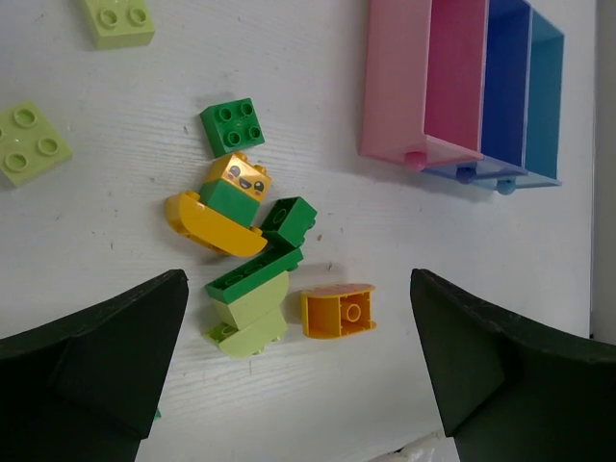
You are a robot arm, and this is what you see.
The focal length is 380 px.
Query: After applying np.flipud to the image, which would appear higher, the orange lego near (191, 218) or the green brick near (232, 125)?
Result: the orange lego
Query: If a scanner read this picture from top to bottom, which of the green brick near (232, 125) or the orange lego near (191, 218) would get scanned first?
Result: the green brick
